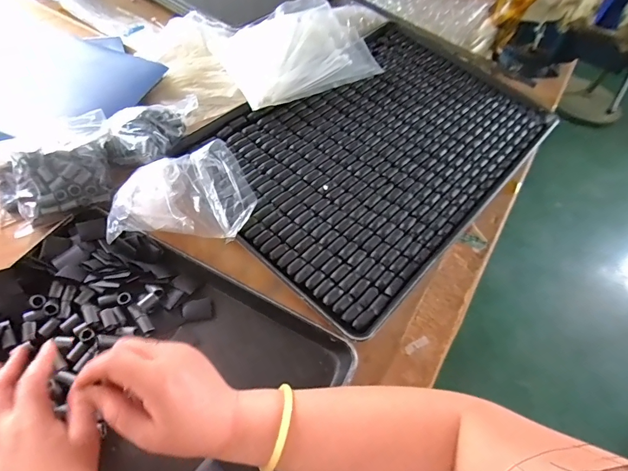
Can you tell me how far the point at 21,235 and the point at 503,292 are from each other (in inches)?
56.01

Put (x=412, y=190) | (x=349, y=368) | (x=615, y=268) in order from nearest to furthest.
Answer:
(x=349, y=368)
(x=412, y=190)
(x=615, y=268)

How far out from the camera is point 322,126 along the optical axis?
609mm

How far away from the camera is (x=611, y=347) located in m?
1.369

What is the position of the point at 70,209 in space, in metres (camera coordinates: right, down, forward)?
(-0.304, -0.032, 0.459)

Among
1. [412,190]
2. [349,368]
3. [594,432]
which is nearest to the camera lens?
[349,368]

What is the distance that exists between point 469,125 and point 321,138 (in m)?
0.269

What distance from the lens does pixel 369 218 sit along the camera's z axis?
1.684 feet

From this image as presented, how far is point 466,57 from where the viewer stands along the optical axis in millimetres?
776

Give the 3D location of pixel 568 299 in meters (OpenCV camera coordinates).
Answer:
(0.991, 0.248, 1.439)

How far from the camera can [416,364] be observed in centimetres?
44.5

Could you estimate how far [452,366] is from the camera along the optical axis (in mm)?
1327

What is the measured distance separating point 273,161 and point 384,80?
295mm

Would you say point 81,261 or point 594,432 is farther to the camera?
point 594,432

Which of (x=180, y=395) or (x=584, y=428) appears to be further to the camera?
(x=584, y=428)

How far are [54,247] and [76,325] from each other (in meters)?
0.104

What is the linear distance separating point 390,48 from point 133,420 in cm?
76.5

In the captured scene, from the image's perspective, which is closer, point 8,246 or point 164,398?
point 164,398

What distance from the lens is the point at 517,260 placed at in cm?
143.5

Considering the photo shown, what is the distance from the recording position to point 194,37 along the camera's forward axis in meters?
0.723

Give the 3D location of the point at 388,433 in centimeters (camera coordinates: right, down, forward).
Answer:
(6.5, 17.2, 32.2)

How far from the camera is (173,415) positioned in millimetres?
276

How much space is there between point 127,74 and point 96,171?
0.217m
